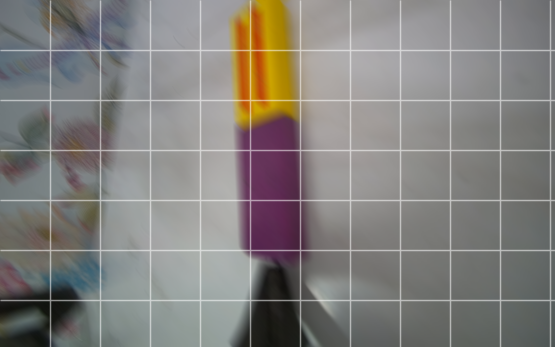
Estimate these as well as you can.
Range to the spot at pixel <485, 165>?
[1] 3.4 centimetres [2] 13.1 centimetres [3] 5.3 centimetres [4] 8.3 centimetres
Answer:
[3] 5.3 centimetres
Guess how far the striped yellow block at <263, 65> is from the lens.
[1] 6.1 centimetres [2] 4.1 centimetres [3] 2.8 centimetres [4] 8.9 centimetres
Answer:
[4] 8.9 centimetres
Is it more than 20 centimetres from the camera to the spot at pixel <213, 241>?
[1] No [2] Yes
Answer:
[1] No
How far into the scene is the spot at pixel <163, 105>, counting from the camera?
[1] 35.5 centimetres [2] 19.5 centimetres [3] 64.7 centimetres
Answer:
[2] 19.5 centimetres
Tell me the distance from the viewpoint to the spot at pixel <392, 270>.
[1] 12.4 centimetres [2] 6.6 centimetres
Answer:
[2] 6.6 centimetres
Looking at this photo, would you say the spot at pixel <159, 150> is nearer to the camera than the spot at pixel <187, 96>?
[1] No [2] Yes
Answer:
[1] No
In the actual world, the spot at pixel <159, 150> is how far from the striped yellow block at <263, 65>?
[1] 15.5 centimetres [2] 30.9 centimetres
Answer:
[1] 15.5 centimetres
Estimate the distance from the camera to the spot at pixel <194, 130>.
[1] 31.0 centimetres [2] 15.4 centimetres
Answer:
[2] 15.4 centimetres
